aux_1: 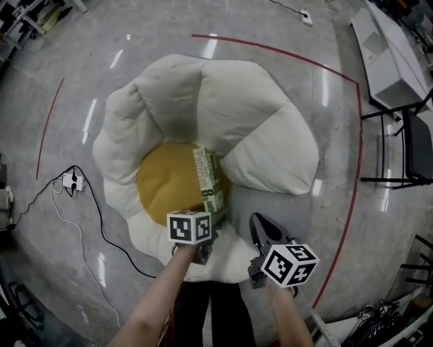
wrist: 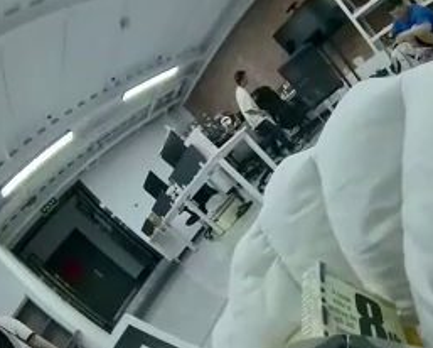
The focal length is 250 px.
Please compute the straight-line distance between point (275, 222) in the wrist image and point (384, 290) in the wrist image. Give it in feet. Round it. Estimated: 1 foot.
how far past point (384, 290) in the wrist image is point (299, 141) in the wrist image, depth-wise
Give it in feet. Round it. Around 13 feet deeper.
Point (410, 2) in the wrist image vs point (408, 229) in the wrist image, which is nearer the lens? Point (408, 229) in the wrist image, it seems.
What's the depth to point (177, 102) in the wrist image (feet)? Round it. Close to 22 feet.
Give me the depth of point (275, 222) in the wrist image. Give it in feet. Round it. About 2 feet.
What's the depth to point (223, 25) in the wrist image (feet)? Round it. Around 17 feet.
